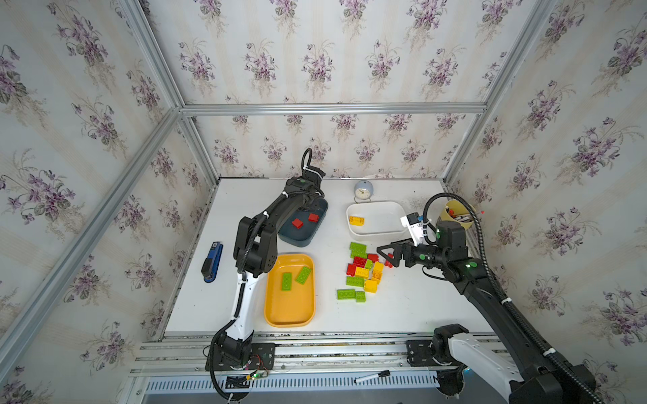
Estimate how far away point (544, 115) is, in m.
0.77
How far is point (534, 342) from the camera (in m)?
0.43
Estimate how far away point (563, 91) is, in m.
0.71
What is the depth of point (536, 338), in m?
0.43
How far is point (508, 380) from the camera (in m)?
0.47
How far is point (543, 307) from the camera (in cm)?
76.4
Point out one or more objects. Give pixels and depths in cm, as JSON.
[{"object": "yellow pen cup", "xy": [455, 209], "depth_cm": 96.0}, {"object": "yellow plastic tray", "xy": [290, 280], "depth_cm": 91.0}, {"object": "blue stapler", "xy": [209, 269], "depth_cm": 89.2}, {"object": "green lego brick", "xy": [356, 249], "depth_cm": 98.0}, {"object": "small green lego brick", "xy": [361, 296], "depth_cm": 85.1}, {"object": "white plastic bin", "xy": [372, 221], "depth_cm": 109.0}]
